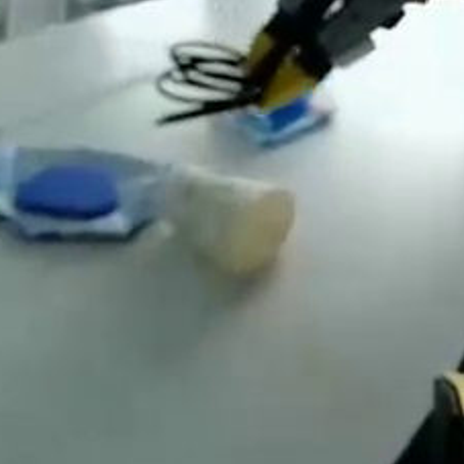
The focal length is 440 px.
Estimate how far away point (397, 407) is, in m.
0.210
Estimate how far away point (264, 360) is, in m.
0.250
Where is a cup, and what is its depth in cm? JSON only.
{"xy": [232, 217], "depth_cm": 28.0}
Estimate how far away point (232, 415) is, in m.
0.222
